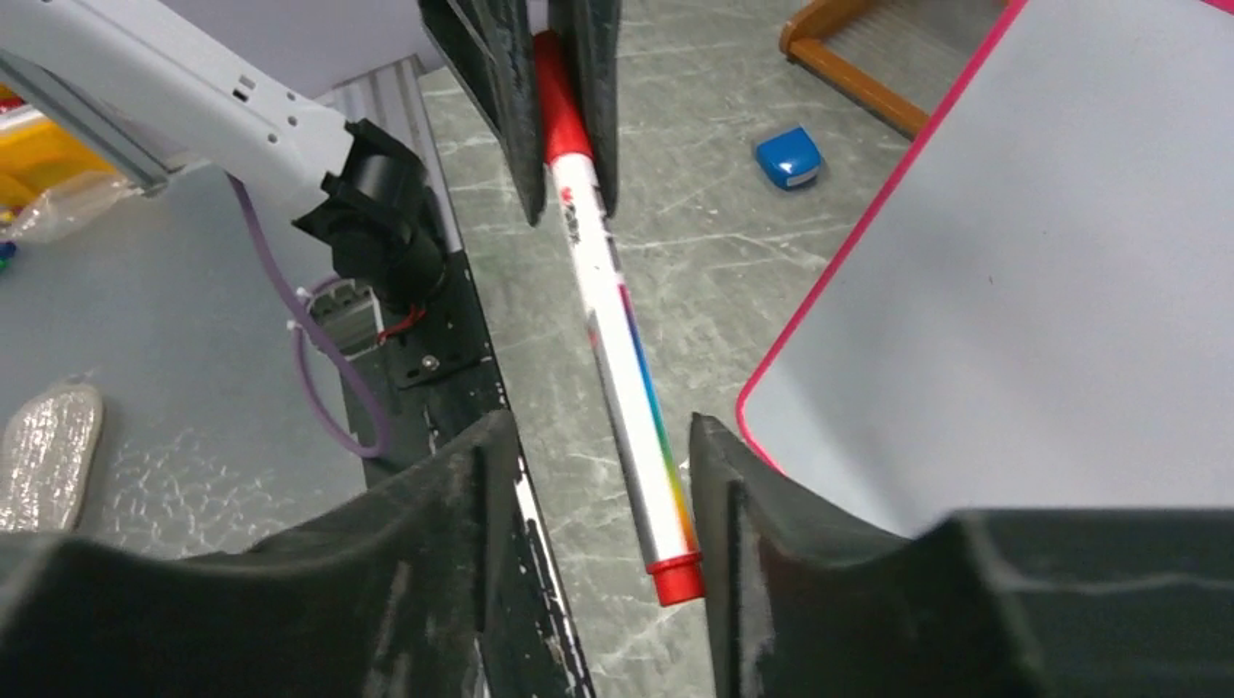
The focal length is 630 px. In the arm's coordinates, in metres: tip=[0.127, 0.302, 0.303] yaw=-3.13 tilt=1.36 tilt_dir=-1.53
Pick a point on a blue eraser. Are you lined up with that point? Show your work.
Blue eraser: pixel (790, 156)
Going straight down, the gripper lands at: (604, 425)
Offset right in the image ~ 0.099 m
Offset up in the image ~ 0.331 m
Image right, in the arm's axes = (cos(yaw), sin(yaw)) = (cos(-3.13), sin(-3.13)) = (-1.000, -0.012)
Image up, in the arm's axes = (-sin(yaw), cos(yaw)) = (0.012, -1.000)
Move = offset right * image right + offset up * image up = 0.099 * (-1.000, -0.012) + 0.331 * (0.012, -1.000) = (-0.095, -0.332) m
New position = tip + move = (0.127, 0.302) + (-0.095, -0.332) = (0.032, -0.030) m
Length of the move = sqrt((-0.095)**2 + (-0.332)**2) = 0.345 m
Lined up (within 0.02 m)? 0.345 >= 0.02, so no
